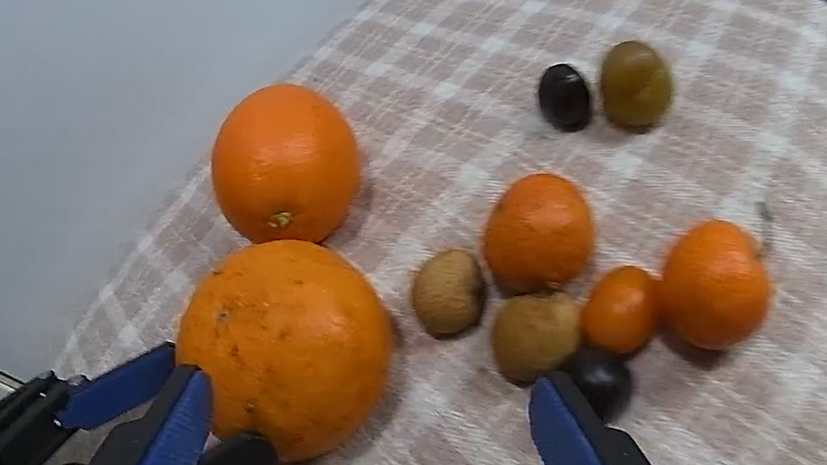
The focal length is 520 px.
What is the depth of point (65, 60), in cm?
23.4
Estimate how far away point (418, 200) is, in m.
0.21
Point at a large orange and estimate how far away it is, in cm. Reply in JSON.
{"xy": [286, 326], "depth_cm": 14.0}
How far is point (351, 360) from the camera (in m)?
0.14
